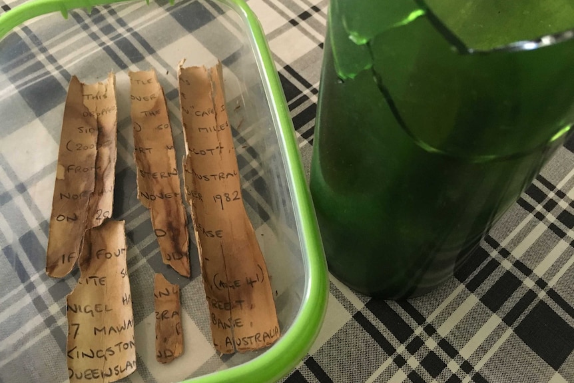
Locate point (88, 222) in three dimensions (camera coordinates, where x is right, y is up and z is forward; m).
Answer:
(-0.12, -0.02, 0.30)

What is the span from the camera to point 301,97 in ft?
1.20

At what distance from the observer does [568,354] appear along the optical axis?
11.1 inches

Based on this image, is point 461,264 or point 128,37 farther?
point 128,37

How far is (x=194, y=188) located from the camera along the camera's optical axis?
313 mm

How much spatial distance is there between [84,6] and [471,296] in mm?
321

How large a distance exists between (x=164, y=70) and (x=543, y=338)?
31 centimetres

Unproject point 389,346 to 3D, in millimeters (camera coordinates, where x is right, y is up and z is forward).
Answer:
(58, -88, 281)

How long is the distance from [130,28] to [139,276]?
0.19m

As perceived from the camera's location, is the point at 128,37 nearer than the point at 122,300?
No

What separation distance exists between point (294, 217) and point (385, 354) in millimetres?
96

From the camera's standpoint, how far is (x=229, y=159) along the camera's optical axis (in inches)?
12.9

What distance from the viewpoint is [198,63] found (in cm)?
37

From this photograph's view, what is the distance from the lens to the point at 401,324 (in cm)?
29

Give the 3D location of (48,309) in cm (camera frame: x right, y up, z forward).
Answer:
(-14, -7, 28)

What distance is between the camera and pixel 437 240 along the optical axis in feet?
0.70

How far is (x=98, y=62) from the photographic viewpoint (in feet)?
1.20

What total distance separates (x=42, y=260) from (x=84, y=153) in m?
0.07

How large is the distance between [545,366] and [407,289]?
91mm

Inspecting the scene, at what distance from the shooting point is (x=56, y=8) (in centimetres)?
34
